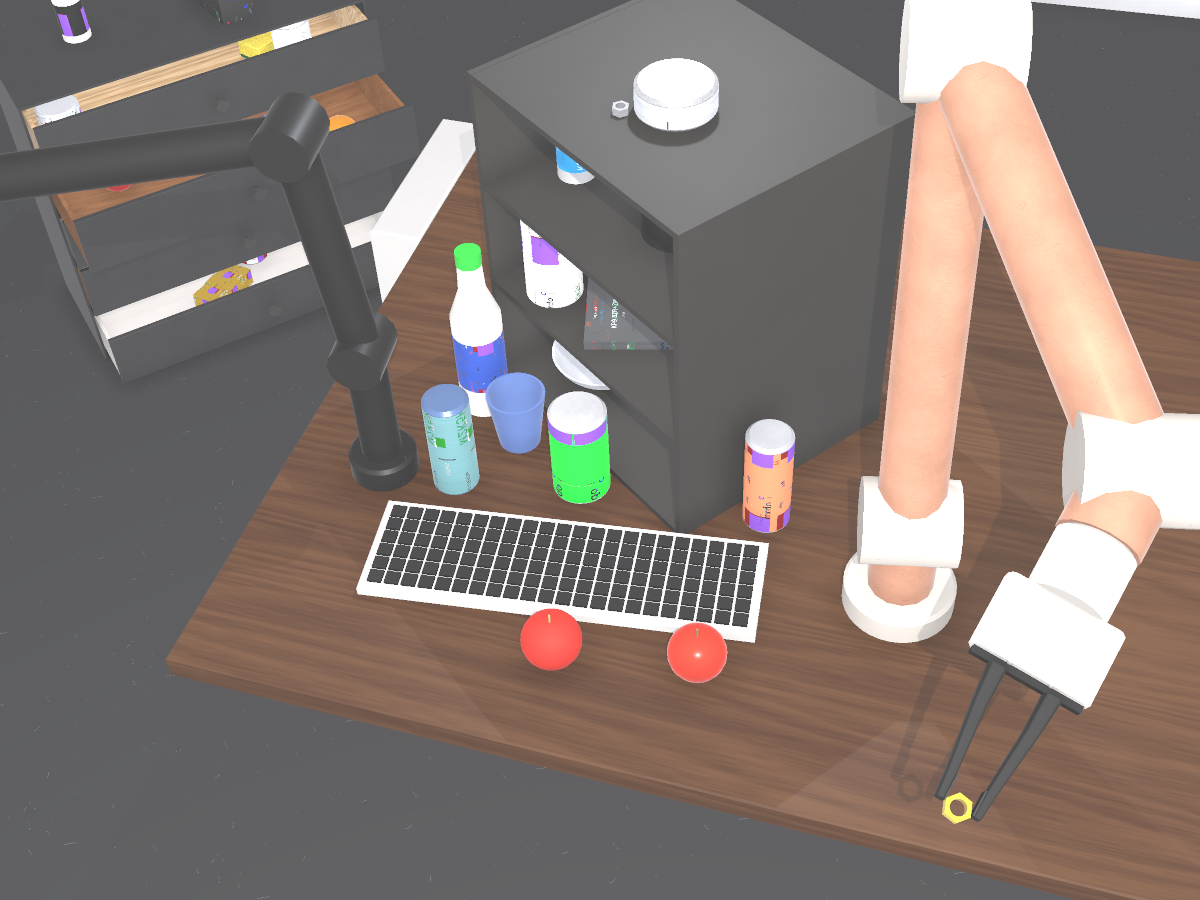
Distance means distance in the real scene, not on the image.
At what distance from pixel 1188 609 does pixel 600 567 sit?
0.624m

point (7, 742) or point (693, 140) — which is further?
point (7, 742)

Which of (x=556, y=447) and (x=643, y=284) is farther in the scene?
(x=556, y=447)

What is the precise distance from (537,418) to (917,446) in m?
0.497

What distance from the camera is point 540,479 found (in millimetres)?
1855

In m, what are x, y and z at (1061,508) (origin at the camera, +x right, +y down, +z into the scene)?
(0.517, 0.066, 1.793)

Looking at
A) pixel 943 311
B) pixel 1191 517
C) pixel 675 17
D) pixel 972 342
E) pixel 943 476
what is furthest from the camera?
pixel 972 342

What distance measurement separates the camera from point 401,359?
200.7 centimetres

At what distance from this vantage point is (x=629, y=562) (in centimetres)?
174.1

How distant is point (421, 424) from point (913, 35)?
842 mm

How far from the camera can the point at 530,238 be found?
176.8 centimetres

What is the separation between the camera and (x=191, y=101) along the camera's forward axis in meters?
3.069

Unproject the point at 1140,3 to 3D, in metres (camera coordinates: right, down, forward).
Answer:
(1.425, -1.177, 4.219)

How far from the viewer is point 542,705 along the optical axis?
1.636m

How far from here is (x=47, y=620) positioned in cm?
295.3

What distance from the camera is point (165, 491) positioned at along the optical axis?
3.168 metres

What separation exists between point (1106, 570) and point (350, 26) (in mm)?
2332

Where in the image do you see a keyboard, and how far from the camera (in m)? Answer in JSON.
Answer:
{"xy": [566, 569], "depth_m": 1.737}
